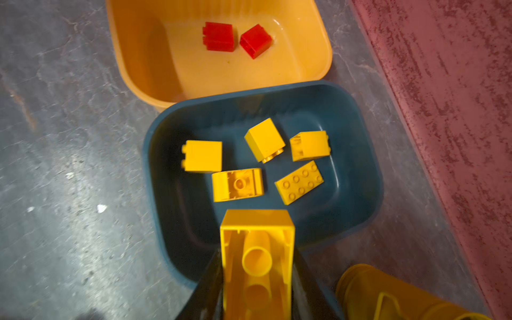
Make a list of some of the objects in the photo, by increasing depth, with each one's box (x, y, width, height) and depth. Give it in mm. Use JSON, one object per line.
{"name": "yellow plastic container", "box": [336, 264, 154, 56], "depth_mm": 206}
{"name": "dark blue plastic bin", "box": [143, 81, 240, 204], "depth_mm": 212}
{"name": "yellow plastic container", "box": [106, 0, 226, 111], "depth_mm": 245}
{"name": "red toy brick", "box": [203, 22, 32, 30], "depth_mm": 256}
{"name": "red toy brick", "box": [240, 24, 33, 35], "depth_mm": 267}

